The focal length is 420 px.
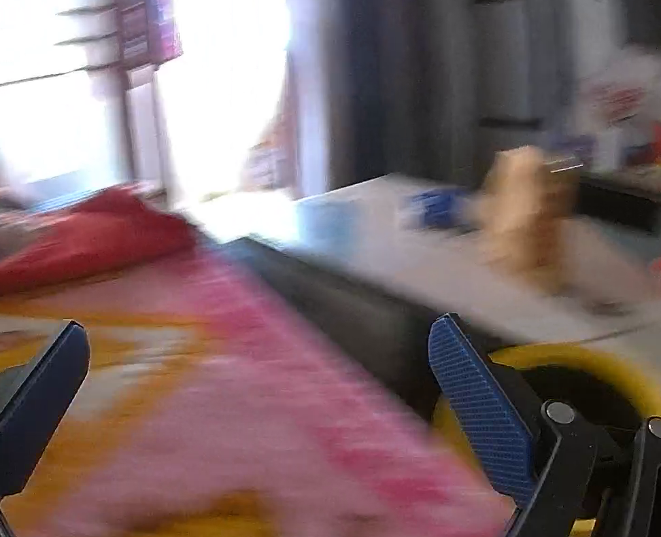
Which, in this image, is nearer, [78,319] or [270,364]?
[270,364]

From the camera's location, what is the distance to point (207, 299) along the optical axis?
49.3 cm

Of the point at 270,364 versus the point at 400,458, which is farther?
the point at 270,364

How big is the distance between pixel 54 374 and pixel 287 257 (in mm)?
966

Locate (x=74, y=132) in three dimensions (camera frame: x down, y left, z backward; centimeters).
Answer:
(-55.3, 105.6, -143.8)

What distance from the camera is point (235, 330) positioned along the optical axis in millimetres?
432

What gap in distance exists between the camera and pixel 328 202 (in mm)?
1349

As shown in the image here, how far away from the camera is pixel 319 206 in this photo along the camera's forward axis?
4.263 feet

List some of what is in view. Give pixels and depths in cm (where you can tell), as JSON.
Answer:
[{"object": "red quilt", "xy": [91, 234], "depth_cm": 57.1}, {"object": "bright window", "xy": [117, 4]}, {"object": "white low table", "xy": [469, 268], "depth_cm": 86.4}]

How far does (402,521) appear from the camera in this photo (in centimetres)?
22.9

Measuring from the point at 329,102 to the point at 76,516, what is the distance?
1.900 metres

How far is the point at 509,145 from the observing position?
2258mm

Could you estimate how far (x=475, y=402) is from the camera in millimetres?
93

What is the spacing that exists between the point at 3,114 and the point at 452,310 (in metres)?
1.687

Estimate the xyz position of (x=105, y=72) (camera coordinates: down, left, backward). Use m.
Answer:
(-0.813, 0.923, -1.425)

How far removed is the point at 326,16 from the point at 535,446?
199.8 cm

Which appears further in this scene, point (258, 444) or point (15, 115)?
point (15, 115)

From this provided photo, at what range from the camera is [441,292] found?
781 millimetres
